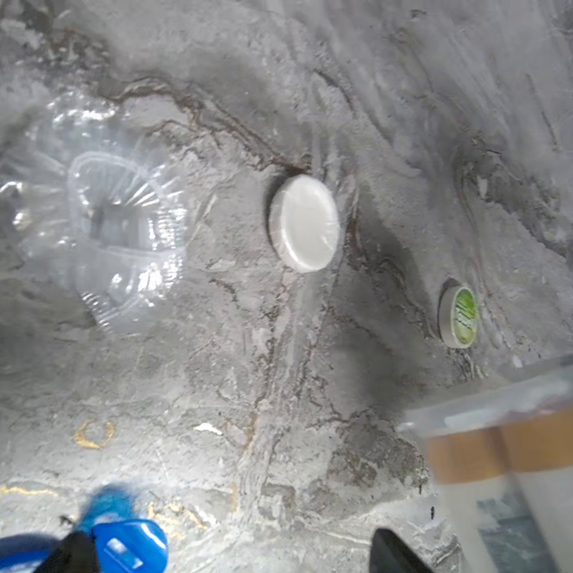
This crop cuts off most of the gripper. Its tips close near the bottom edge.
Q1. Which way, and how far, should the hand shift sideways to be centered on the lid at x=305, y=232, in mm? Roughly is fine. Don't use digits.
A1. right: thirty-six millimetres

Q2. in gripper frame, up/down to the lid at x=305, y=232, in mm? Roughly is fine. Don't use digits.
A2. up: forty-two millimetres

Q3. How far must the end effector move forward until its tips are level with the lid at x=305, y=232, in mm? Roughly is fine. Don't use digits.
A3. one hundred thirty-two millimetres

